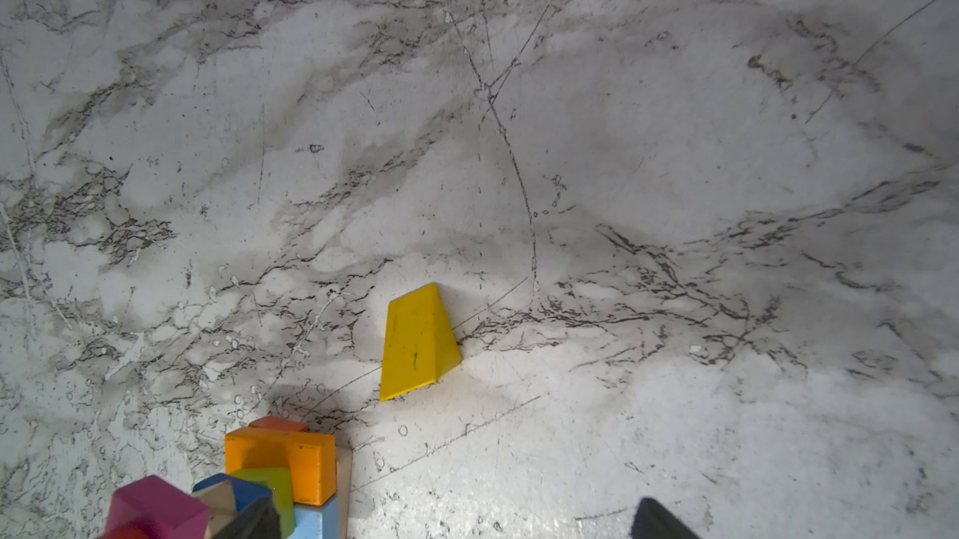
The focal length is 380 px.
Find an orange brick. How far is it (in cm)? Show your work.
Location: (257, 447)
Opposite edges: (225, 458), (336, 471)
Size in the image = sqrt((336 - 225)^2 + (471 - 458)^2) = 112 px
True size ≈ 6.0 cm
Distance = focal length * true size / size in the image = 380 * 6.0 / 112 = 20.4 cm
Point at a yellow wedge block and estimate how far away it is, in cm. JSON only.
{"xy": [422, 354], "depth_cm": 16.5}
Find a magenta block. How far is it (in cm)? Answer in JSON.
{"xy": [149, 505], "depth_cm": 13.5}
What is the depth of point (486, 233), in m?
0.187
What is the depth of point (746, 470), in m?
0.160
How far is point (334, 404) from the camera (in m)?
0.213
